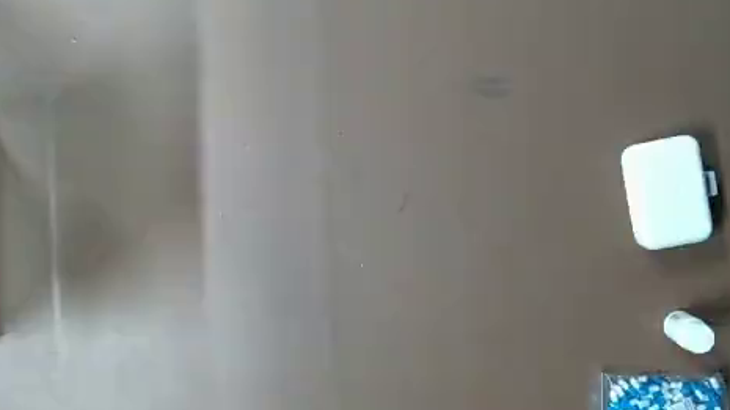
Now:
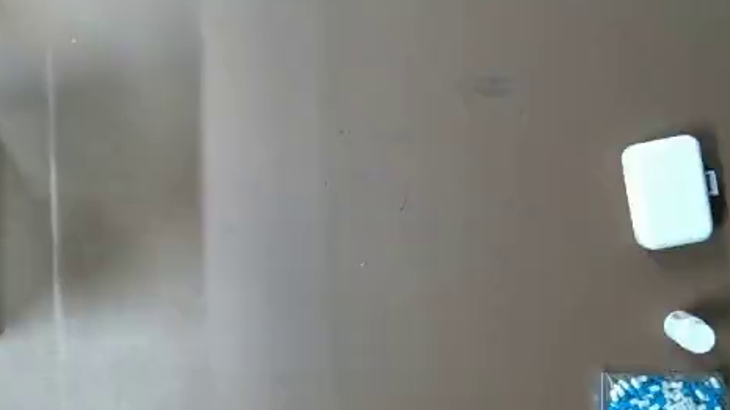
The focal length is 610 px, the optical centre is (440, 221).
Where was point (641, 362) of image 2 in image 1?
[640, 362]
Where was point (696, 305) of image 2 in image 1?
[695, 306]
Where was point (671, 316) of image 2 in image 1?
[670, 316]
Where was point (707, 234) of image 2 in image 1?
[707, 235]
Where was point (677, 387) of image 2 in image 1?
[676, 387]
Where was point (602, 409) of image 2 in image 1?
[601, 409]
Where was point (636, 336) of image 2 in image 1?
[635, 338]
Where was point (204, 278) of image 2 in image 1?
[204, 279]
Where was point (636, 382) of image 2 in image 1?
[636, 382]
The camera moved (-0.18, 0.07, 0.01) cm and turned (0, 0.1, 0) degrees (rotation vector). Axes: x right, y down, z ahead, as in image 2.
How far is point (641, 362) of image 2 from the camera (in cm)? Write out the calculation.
Same point in image 1: (640, 362)
Lens distortion: small
Without the rotation = (640, 362) rotated by (0, -0.1, 0) degrees = (639, 362)
Parallax in x = 639 − 641 = -2 px, too small to triangulate
Depth ≈ 65.1 cm
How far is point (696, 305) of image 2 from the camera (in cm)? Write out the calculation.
Same point in image 1: (695, 306)
Lens distortion: small
Without the rotation = (695, 306) rotated by (0, -0.1, 0) degrees = (694, 306)
Parallax in x = 694 − 696 = -2 px, too small to triangulate
Depth ≈ 64.7 cm
